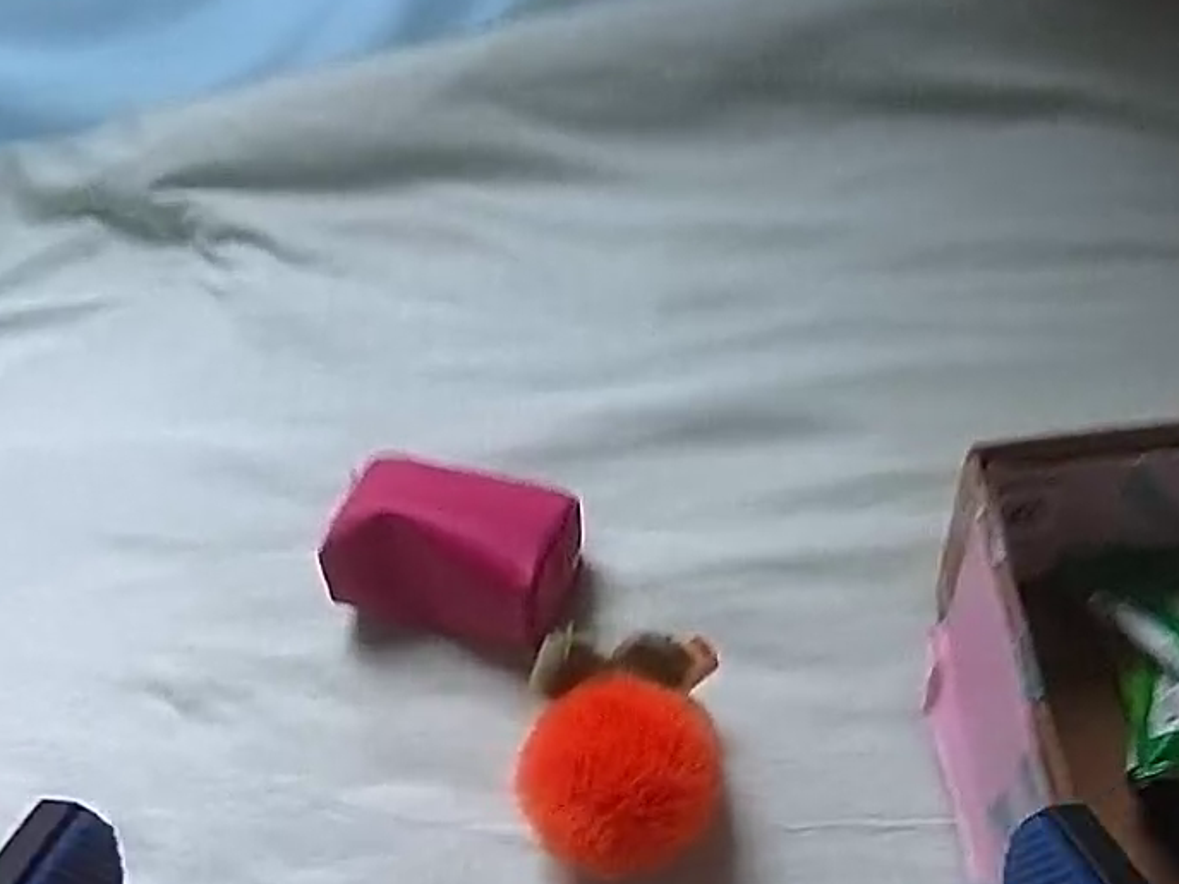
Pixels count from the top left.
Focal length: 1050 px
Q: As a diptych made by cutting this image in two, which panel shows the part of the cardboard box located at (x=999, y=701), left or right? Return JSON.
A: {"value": "right"}
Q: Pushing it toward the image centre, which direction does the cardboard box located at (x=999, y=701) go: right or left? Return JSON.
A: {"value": "left"}
